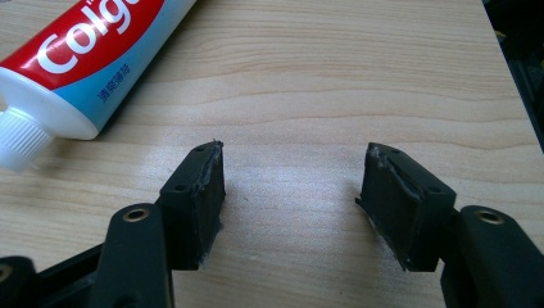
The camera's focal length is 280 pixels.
- Estimate the camera's range to the surface at x=316, y=143. Answer in centimeters. Round it. Number only.
= 12
- Need to know the nearer one: the surface at x=501, y=51 or the toothpaste tube at x=84, y=60.
= toothpaste tube at x=84, y=60
- What depth would a depth sensor at the camera report for the surface at x=220, y=35 (centimeters)? Round it. Number only.
= 15
- Find the distance between the surface at x=71, y=171 and the camera. Answer in centimeters. Round it. Number only.
= 11
- 6 centimeters — is the surface at x=345, y=253 closer than that to the camera? Write 1 for yes and 0 for no.
= 0
- What's the distance to the surface at x=39, y=199 from the camera position (centimeters)? Round it. Number only.
= 11
- So how far away from us is the surface at x=168, y=226 in this picture (centimeters)? Round it. Number only.
= 7
- What's the distance between the toothpaste tube at x=84, y=60 and the surface at x=220, y=35 (centimeters)? Round it. Number only.
= 8
